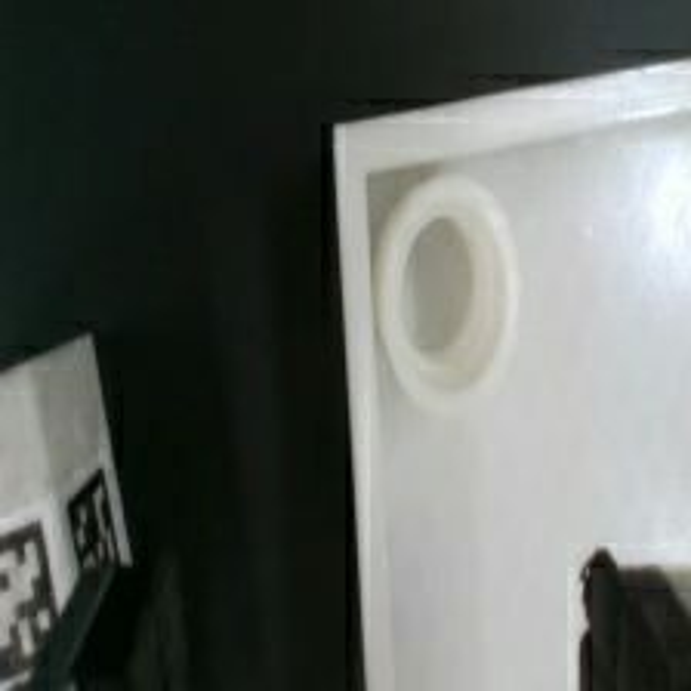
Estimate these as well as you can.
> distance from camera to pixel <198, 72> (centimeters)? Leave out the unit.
13.9
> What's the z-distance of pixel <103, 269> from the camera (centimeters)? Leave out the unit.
14.2
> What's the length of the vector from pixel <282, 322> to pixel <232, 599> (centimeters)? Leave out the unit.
5.1
